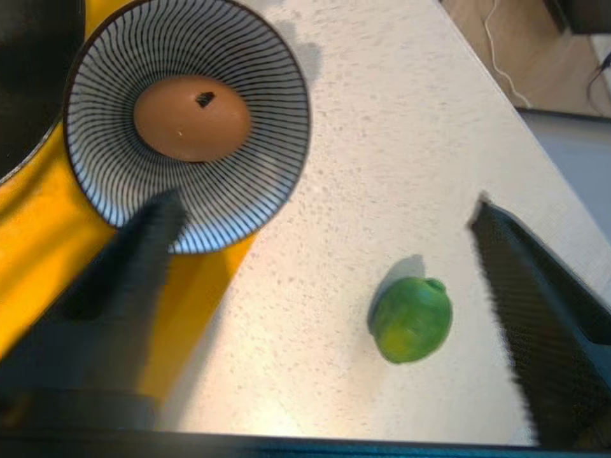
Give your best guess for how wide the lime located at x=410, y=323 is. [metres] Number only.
0.074
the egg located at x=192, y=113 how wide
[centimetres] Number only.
5.6
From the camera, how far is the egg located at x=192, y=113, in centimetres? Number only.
19.3
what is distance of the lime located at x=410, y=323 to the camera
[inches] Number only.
13.6
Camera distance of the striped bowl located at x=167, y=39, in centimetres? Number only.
17.4
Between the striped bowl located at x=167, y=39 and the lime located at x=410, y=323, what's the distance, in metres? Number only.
0.283
